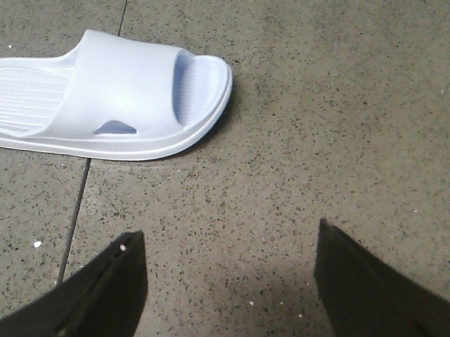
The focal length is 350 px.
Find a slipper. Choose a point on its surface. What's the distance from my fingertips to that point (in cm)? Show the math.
Where the fingertips would meet: pixel (231, 255), depth ≈ 11.7 cm
Slipper: pixel (119, 98), depth ≈ 26.2 cm
Forward = object depth - fingertip depth = 26.2 - 11.7 = 14.5 cm
Right of the fingertips ≈ -8.0 cm
Down from the fingertips ≈ -7.8 cm
Total distance = √(forward² + right² + down²) = √(14.5² + (-8.0)² + (-7.8)²) = 18.3 cm
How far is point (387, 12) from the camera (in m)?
0.381
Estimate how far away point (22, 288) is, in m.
0.234
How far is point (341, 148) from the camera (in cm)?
28.8
